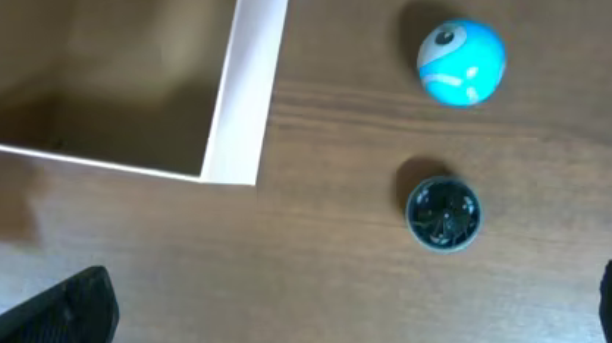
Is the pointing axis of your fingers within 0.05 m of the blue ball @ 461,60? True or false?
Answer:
false
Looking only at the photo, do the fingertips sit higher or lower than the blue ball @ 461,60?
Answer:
lower
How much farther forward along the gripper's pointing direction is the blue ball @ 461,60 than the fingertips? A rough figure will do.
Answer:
about 0.23 m
